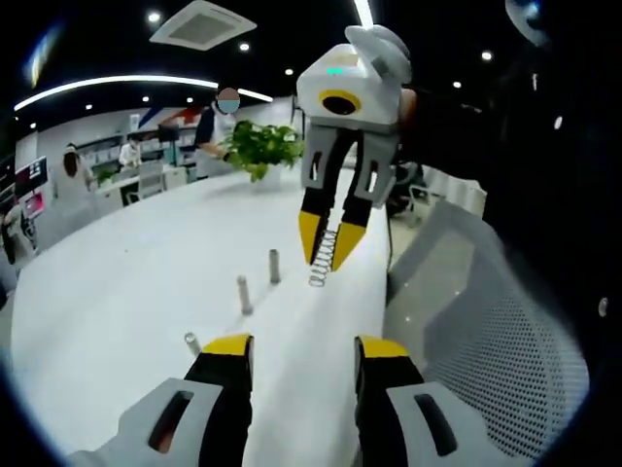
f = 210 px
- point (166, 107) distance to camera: 3.22 m
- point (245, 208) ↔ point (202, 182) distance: 0.77 m
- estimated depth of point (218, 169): 1.43 m
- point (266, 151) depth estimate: 0.76 m
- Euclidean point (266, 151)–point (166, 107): 4.91 m
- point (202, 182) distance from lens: 1.21 m
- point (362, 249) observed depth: 0.46 m
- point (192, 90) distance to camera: 3.36 m
